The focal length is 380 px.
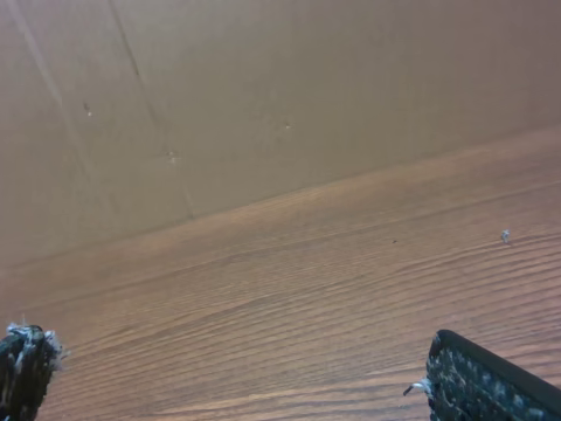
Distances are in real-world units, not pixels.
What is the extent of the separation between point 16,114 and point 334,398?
1.995ft

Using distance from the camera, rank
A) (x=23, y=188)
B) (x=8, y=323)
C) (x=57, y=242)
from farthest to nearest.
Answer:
(x=57, y=242) → (x=23, y=188) → (x=8, y=323)

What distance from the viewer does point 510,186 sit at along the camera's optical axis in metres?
0.481

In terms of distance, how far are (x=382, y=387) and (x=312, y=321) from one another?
9.3 cm

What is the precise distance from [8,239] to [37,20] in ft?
1.272

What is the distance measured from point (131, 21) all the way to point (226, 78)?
0.507 ft

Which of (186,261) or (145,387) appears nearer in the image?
(145,387)

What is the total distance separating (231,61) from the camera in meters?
0.548

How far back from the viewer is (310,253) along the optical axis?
46.5 centimetres

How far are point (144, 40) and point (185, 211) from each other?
0.275m

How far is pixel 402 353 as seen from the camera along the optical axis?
12.06 inches

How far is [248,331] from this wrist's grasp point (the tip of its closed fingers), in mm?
289

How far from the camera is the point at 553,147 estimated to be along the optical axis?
21.18 inches

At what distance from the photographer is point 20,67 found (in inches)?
20.94

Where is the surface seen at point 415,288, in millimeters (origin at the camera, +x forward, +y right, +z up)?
(368, 125, -73)

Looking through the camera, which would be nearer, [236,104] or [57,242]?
[236,104]

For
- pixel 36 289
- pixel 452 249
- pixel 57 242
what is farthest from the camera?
pixel 57 242

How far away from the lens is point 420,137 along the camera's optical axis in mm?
611

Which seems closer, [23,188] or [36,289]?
[36,289]

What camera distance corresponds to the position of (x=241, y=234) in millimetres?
555

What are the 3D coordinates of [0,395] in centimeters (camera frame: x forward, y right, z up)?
(7.2, -5.7, -3.8)

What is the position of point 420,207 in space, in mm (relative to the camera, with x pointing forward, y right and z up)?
(490, 173, 4)

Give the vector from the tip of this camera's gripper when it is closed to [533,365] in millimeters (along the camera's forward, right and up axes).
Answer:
(179, 181, -71)

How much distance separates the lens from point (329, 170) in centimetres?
62.7

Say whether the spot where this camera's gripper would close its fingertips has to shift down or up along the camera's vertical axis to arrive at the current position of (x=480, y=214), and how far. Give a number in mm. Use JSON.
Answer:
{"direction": "up", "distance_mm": 30}

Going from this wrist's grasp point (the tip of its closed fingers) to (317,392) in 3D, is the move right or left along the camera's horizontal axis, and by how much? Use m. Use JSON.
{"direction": "right", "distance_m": 0.037}

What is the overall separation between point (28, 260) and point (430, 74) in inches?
29.89
